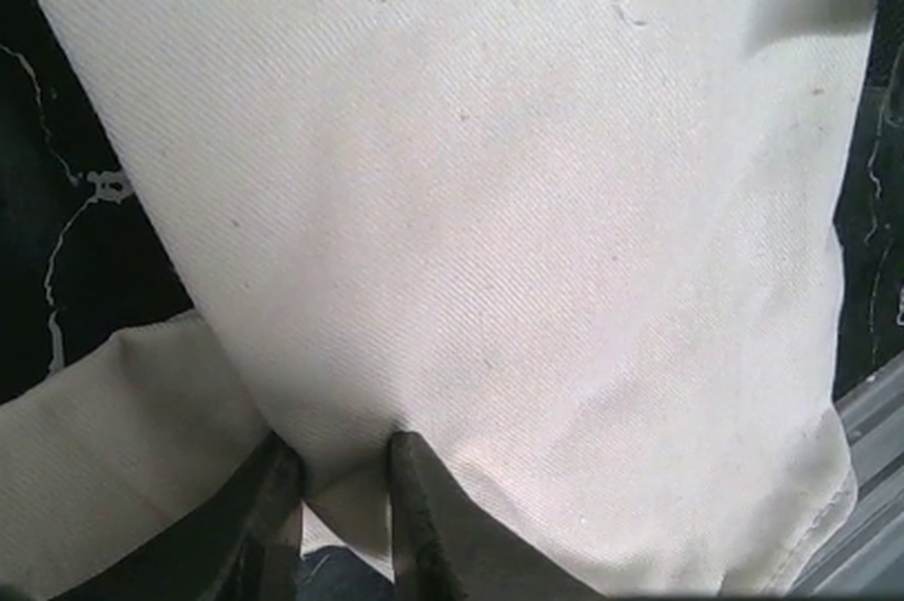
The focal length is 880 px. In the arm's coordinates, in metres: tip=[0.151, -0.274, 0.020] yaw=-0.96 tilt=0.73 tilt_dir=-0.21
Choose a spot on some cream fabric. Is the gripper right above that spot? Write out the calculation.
Cream fabric: pixel (495, 203)
Going straight down, the gripper lands at: (343, 448)
Error right in the image ≈ 0.022 m
Error up in the image ≈ 0.042 m
Image right, in the arm's axes = (cos(yaw), sin(yaw)) = (cos(-0.96), sin(-0.96)) = (0.574, -0.819)
Image up, in the arm's axes = (-sin(yaw), cos(yaw)) = (0.819, 0.574)
Move = error right × image right + error up × image up = 0.022 × (0.574, -0.819) + 0.042 × (0.819, 0.574) = (0.047, 0.006) m
Target = tip + move = (0.151, -0.274) + (0.047, 0.006) = (0.198, -0.268) m
Length of the move = √(0.047² + 0.006²) = 0.047 m
Lined up (within 0.02 m)? 0.047 ≥ 0.02, so no
